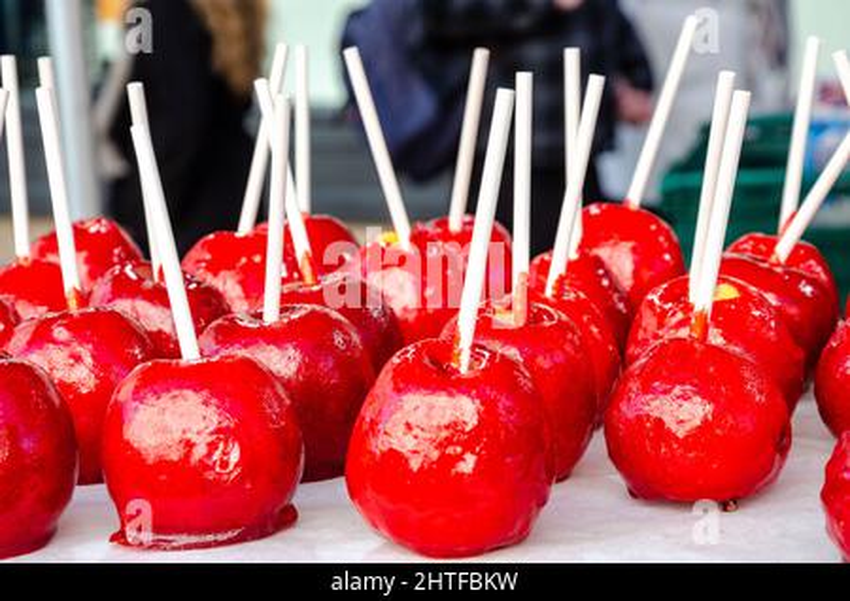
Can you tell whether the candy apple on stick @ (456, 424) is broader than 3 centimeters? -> Yes.
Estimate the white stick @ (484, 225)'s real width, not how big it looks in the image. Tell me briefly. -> Around 0.6 centimeters, I'd say.
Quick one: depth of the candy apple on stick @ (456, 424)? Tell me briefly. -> Depth: 82.4 centimeters.
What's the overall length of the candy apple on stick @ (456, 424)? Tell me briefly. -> I'd say 17.3 centimeters.
